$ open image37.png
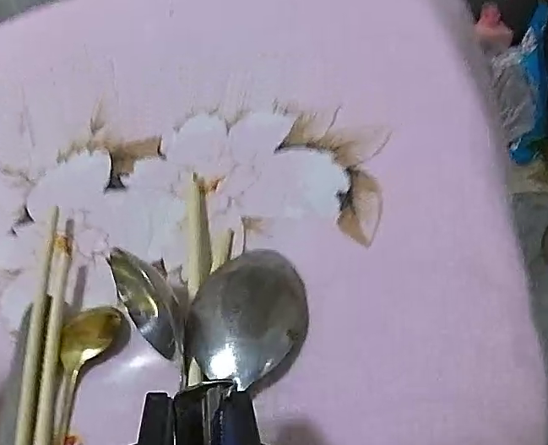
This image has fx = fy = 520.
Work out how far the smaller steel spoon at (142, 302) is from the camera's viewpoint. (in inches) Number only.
6.4
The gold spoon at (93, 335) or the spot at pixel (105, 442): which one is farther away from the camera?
gold spoon at (93, 335)
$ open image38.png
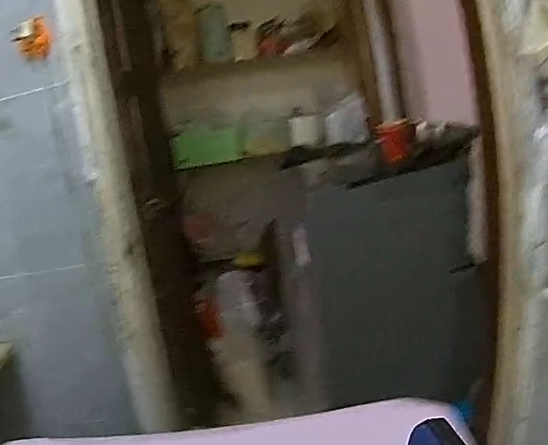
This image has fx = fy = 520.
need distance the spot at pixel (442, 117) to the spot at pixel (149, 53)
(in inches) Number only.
37.3
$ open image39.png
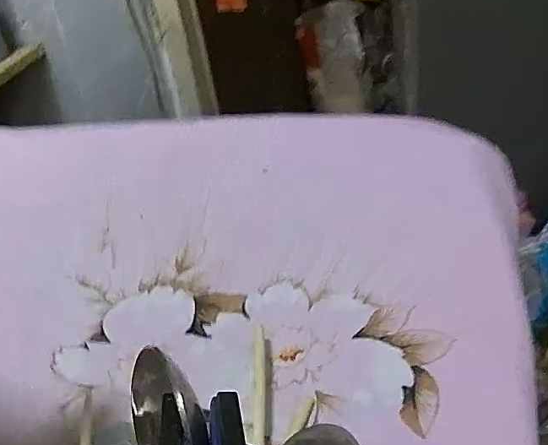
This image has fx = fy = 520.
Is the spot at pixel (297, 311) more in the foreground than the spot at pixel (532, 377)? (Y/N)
N.
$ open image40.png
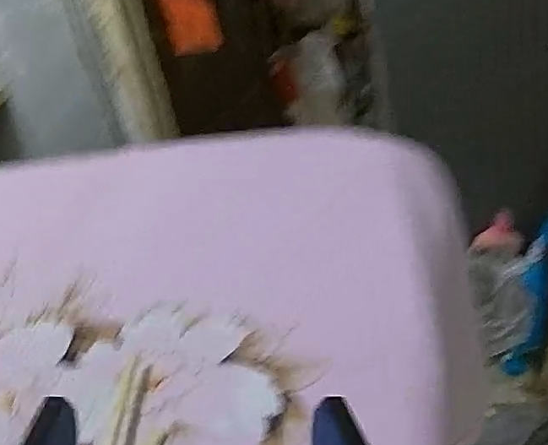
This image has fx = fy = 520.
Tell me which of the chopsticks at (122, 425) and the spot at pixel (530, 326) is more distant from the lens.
spot at pixel (530, 326)
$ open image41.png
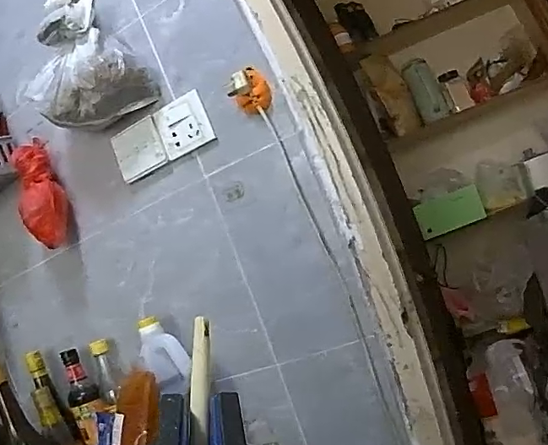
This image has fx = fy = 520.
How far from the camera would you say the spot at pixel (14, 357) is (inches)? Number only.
36.3
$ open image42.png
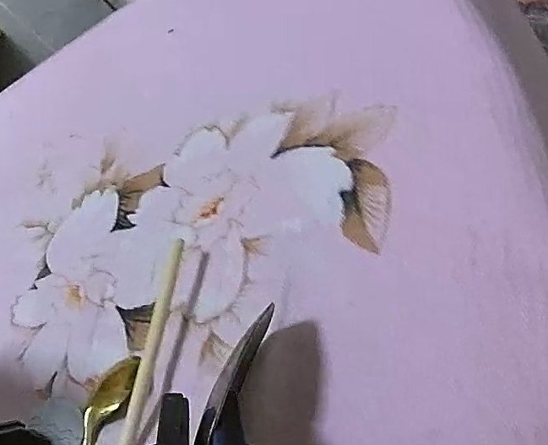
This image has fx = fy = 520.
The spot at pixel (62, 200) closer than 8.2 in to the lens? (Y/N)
N.
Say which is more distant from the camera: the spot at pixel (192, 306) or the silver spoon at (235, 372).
spot at pixel (192, 306)
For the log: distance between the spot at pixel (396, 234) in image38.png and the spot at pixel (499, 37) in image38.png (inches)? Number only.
21.7
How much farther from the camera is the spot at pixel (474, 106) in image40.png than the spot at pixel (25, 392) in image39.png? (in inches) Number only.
30.2
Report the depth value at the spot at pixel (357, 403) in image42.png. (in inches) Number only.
4.8
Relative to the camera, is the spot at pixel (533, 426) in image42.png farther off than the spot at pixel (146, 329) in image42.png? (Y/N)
N.
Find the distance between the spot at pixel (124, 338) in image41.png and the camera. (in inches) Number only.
32.6
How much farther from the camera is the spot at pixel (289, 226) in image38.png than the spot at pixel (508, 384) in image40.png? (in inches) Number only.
17.3
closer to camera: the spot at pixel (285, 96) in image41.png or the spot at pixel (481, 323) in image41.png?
spot at pixel (285, 96) in image41.png
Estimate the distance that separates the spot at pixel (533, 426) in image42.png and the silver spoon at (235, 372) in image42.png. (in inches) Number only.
3.0
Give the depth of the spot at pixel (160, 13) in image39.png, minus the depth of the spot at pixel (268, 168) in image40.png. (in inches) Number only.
15.0
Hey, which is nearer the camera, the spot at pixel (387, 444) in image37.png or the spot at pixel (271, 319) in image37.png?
spot at pixel (387, 444) in image37.png
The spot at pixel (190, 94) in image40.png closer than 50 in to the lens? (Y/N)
Y.
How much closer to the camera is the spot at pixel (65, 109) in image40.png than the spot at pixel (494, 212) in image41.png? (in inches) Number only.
38.4
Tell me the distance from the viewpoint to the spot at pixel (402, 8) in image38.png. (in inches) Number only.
65.3
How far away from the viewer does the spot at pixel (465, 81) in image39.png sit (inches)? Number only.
39.8
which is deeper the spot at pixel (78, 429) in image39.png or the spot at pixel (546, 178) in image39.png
spot at pixel (546, 178) in image39.png
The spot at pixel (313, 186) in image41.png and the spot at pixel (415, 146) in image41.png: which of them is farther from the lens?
spot at pixel (415, 146) in image41.png
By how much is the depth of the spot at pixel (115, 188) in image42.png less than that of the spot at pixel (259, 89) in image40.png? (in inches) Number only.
50.3
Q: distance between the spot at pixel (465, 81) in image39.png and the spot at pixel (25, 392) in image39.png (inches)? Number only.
40.1
